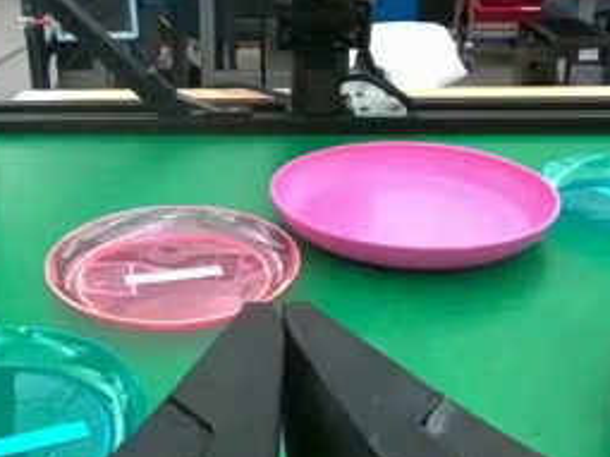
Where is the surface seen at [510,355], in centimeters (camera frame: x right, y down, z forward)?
(10.4, 6.5, 41.8)

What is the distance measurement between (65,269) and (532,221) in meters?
0.314

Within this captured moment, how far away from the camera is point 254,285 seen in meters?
0.461

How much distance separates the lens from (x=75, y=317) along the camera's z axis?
42.4 cm

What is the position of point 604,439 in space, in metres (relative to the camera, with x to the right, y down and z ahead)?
(0.129, 0.092, 0.363)

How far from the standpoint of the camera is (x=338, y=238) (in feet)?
1.627

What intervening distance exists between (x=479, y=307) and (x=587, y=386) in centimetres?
7.8

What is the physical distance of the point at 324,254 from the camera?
1.675 feet

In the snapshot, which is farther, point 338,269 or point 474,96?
point 474,96

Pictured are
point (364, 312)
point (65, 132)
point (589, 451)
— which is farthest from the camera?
point (65, 132)

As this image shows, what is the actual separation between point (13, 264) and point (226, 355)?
426 millimetres

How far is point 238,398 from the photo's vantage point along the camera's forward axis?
7.5cm

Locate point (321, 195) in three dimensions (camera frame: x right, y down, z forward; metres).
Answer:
(0.010, -0.025, 0.588)

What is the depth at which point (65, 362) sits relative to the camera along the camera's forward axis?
381mm

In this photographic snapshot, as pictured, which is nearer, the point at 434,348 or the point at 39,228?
the point at 434,348

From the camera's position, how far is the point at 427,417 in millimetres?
73

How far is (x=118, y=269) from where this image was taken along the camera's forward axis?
472 millimetres

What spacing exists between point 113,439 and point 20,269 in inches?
6.96

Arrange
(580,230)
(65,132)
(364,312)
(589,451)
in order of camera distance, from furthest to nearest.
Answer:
(65,132) > (580,230) > (364,312) > (589,451)

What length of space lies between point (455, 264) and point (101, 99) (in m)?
0.445

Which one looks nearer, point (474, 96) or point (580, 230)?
point (580, 230)

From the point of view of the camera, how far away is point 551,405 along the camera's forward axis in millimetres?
381

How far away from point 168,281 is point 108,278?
0.037 metres
